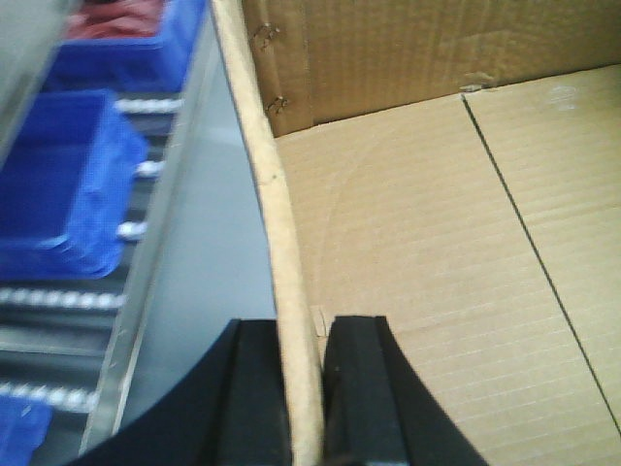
In camera coordinates, point (588, 357) has a depth of 26 centimeters.
From the viewpoint of this photo, point (432, 251) is 29 centimeters away.
Point (54, 179) lies at roughly 102 centimeters from the camera.
The depth of point (511, 216) is 30 centimeters.
Looking at point (507, 179) and point (164, 447), the camera sits closer to point (164, 447).
Point (597, 152) sits 31 centimeters from the camera.
